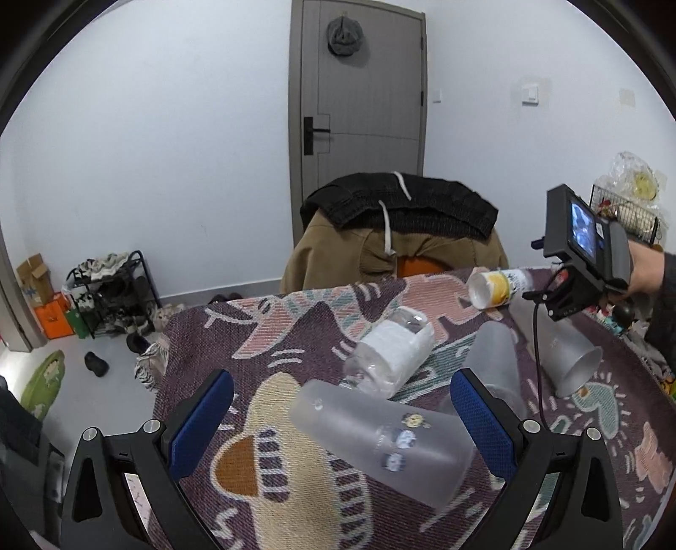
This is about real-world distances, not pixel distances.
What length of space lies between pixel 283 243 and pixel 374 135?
0.91 metres

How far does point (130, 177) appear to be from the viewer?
1.05 meters

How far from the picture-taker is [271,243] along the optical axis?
1610 millimetres

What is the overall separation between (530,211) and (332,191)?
916mm

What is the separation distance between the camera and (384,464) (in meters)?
0.16

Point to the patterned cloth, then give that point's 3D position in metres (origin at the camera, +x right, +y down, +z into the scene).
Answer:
(262,338), at (-0.105, 0.060, 0.337)

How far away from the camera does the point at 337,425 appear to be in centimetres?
18.8

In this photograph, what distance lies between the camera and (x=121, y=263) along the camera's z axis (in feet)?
3.77

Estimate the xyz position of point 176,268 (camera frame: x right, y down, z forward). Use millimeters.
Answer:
(-1085, -171, 1471)

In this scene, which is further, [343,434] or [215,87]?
[215,87]

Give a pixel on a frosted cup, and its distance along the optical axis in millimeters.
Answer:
[380,435], 169 millimeters

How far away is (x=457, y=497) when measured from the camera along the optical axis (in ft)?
0.54

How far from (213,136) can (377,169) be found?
3.401ft

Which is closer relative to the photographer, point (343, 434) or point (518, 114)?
point (343, 434)

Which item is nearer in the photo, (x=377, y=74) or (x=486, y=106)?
(x=486, y=106)

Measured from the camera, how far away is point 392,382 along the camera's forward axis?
0.787 ft

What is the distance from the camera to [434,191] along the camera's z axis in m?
0.60

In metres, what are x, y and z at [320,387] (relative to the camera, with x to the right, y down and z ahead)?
(-0.018, 0.083, 0.219)

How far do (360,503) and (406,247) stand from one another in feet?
1.87
